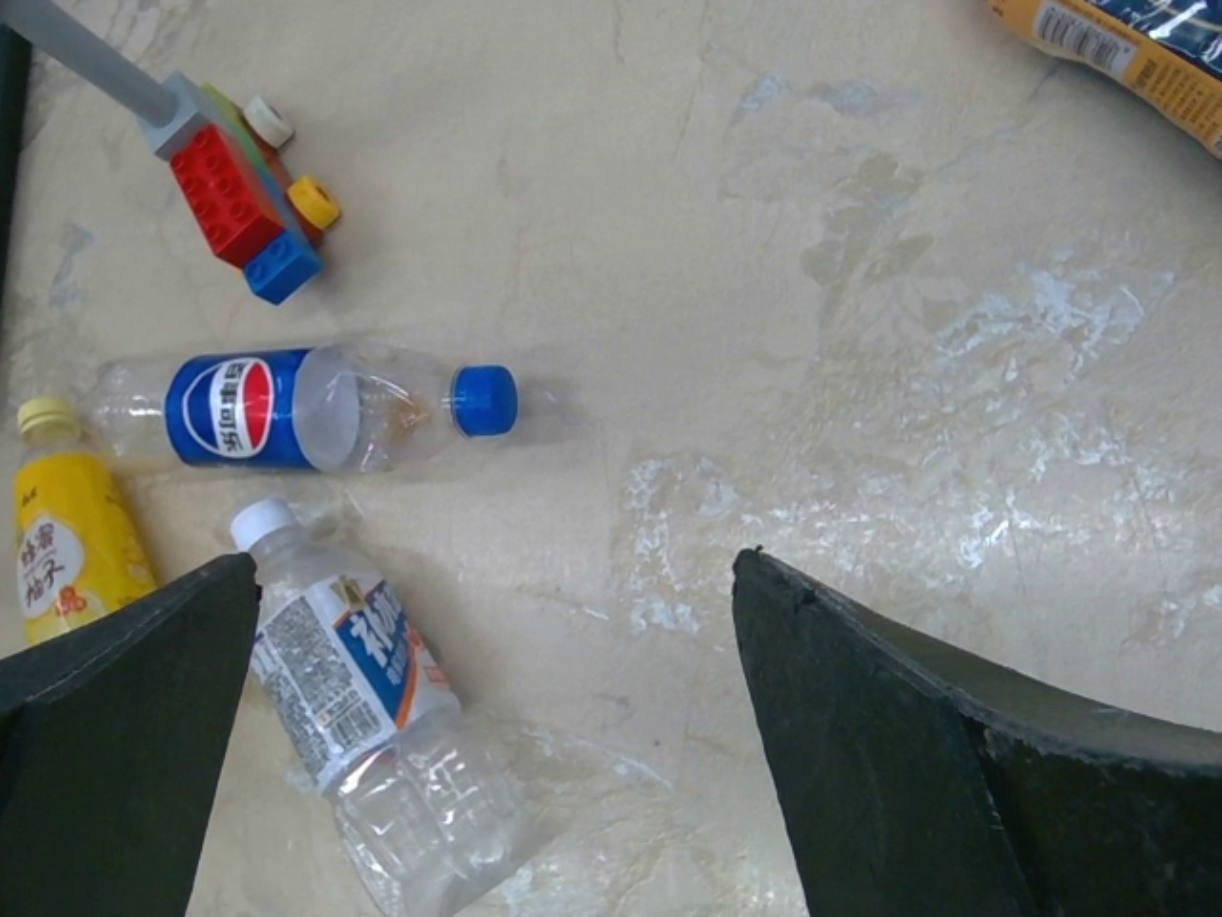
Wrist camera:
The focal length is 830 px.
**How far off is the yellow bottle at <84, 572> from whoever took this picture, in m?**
0.414 metres

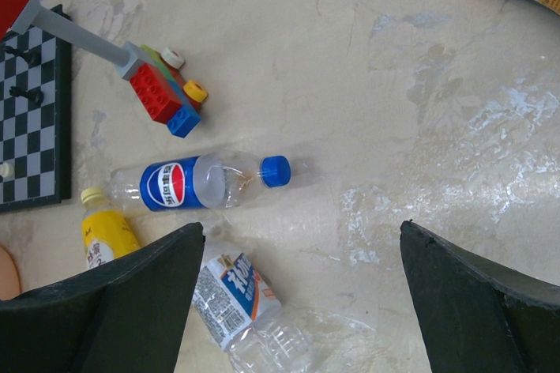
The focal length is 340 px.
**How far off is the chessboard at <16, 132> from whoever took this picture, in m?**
0.560 metres

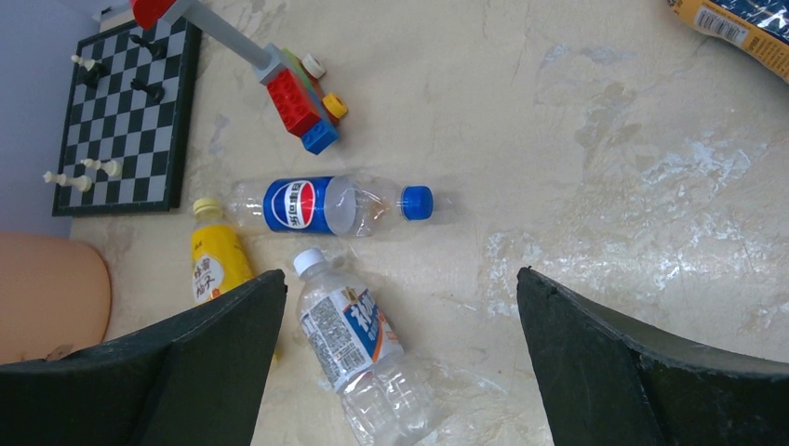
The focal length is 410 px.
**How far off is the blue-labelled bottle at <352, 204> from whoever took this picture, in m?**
0.363 metres

